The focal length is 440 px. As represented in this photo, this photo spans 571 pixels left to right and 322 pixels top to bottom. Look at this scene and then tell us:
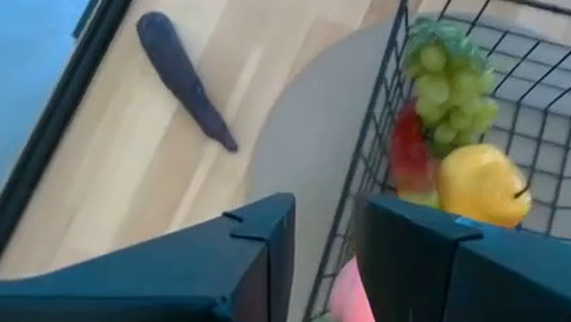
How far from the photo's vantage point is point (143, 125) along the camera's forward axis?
0.449 metres

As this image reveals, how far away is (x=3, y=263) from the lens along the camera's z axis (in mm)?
437

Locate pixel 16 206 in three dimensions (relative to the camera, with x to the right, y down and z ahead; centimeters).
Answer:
(-27.2, 4.6, 43.9)

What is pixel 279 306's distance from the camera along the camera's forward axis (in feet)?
0.258

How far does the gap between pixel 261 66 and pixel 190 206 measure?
0.159 meters

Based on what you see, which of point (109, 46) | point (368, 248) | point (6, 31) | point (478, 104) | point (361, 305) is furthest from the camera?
point (6, 31)

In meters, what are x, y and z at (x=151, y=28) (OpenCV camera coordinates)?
(-0.134, -0.132, 0.428)

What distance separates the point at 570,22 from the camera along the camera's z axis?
425 millimetres

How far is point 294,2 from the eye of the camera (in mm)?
456

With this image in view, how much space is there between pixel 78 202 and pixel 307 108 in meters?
0.250

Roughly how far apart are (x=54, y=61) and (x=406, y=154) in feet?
4.501

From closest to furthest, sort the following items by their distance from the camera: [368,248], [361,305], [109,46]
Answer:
[368,248] < [361,305] < [109,46]

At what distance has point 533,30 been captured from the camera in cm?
42.7

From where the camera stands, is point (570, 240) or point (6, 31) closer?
point (570, 240)

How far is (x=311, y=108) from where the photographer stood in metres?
0.435

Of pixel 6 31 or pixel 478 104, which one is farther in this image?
pixel 6 31

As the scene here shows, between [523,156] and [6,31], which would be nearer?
[523,156]

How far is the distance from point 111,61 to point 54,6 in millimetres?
1201

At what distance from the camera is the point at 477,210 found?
13.52 inches

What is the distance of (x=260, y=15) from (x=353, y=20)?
0.322 feet

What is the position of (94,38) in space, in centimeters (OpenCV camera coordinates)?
(-20.4, -13.1, 45.8)

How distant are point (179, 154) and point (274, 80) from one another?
0.399ft

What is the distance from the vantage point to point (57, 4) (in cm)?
142.7
